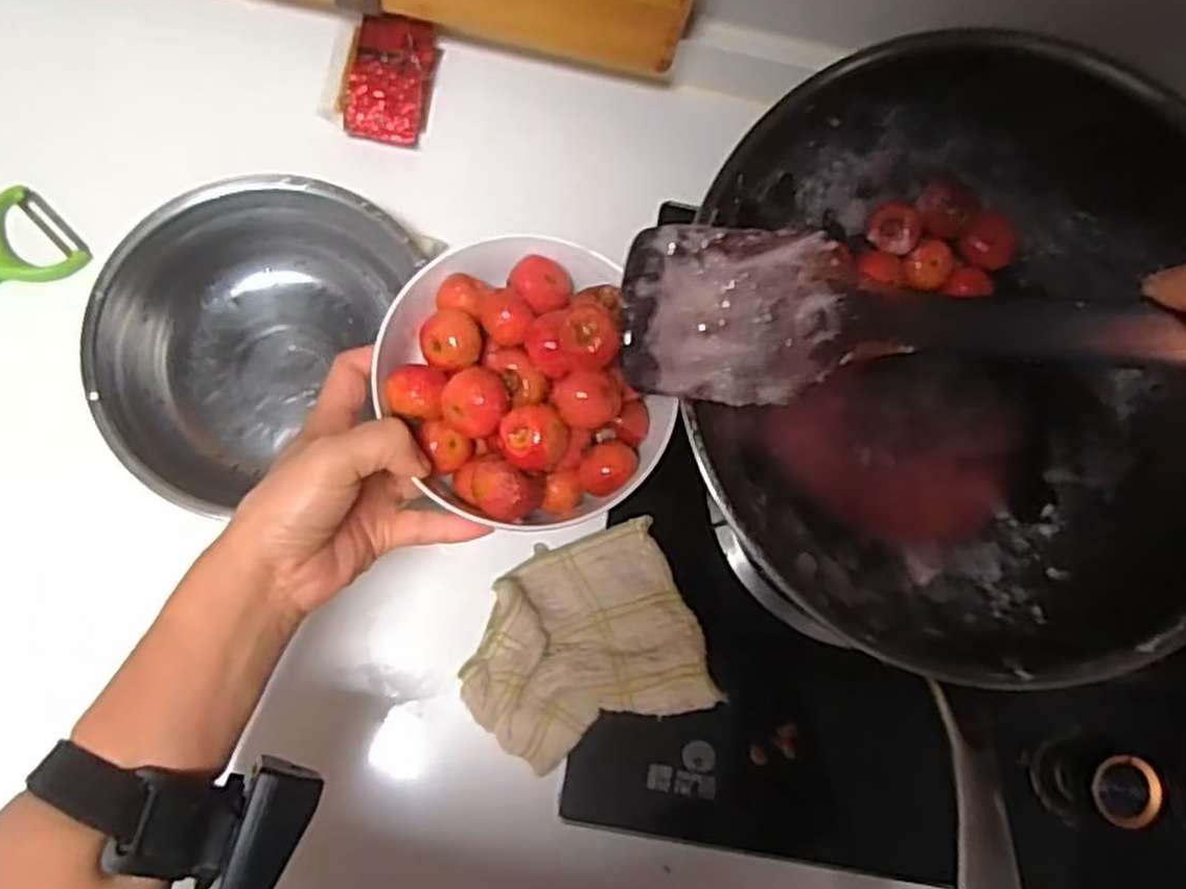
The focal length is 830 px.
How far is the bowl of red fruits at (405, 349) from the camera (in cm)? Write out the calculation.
Endpoints: (371, 402), (677, 404)
True size ≈ 13.7 cm
Size in the image = sqrt((677 - 371)^2 + (404 - 402)^2) = 306 px
Depth = focal length * true size / size in the image = 830 * 13.7 / 306 = 37.2 cm
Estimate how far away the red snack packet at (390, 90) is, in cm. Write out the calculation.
Endpoints: (402, 17), (375, 143)
True size ≈ 8.5 cm
Size in the image = sqrt((402 - 375)^2 + (143 - 17)^2) = 129 px
Depth = focal length * true size / size in the image = 830 * 8.5 / 129 = 54.7 cm
